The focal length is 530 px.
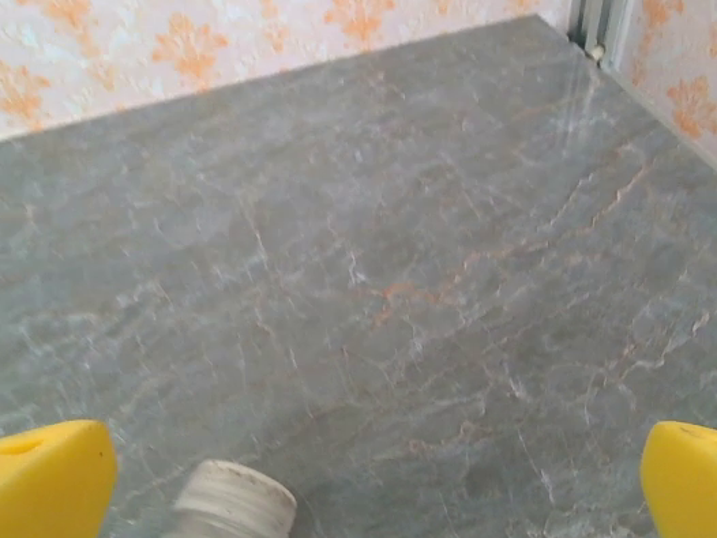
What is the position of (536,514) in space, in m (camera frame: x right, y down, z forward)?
(0.067, 0.093, 0.202)

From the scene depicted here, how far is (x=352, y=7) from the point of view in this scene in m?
0.426

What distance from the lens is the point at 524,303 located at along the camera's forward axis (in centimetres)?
26.4

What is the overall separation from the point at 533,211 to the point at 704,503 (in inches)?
9.50

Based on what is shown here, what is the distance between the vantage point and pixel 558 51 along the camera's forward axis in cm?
41.4

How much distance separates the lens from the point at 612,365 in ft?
0.773

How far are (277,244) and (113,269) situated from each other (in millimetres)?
99

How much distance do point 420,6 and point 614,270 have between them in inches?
11.39

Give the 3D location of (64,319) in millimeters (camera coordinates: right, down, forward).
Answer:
(-163, 28, 301)

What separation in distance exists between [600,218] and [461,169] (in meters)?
0.090

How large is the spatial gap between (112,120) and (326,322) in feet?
0.946

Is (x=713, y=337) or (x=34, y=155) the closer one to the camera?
(x=713, y=337)

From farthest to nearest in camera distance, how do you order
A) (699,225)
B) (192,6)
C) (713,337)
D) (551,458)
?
(192,6)
(699,225)
(713,337)
(551,458)

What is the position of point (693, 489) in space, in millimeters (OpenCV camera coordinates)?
(51, 33, 80)

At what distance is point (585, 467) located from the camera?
0.688 feet

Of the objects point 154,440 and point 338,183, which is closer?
point 154,440

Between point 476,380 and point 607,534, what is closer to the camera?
point 607,534

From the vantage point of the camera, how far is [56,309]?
1.007ft

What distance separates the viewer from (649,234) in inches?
11.04

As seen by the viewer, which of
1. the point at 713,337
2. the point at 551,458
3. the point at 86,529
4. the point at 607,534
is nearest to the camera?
the point at 86,529

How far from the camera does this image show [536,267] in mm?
277

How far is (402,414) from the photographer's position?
23.6cm

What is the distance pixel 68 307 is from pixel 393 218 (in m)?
0.192
